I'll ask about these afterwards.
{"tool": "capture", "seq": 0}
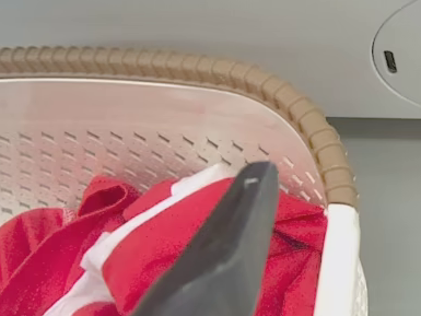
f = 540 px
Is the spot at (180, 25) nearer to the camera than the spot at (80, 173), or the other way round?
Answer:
the spot at (180, 25)
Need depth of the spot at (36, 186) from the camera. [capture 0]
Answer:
approx. 36.3 centimeters
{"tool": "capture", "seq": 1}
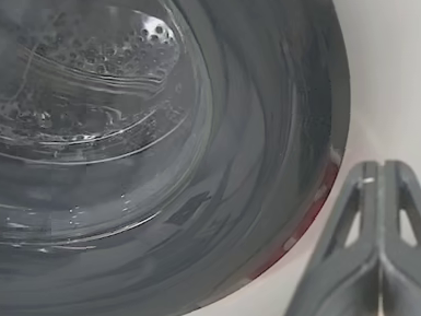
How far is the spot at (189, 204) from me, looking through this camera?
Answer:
approx. 49.7 centimeters
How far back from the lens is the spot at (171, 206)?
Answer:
approx. 50.4 centimeters
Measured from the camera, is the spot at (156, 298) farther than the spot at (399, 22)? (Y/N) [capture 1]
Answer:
Y
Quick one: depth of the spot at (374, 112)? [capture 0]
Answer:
approx. 32.6 centimeters
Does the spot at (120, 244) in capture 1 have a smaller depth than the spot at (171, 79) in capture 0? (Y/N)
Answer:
N
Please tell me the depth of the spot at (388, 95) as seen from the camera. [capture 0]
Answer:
approx. 30.8 centimeters
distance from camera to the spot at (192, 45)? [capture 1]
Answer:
approx. 43.2 centimeters
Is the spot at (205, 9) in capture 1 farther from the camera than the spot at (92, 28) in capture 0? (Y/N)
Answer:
Y
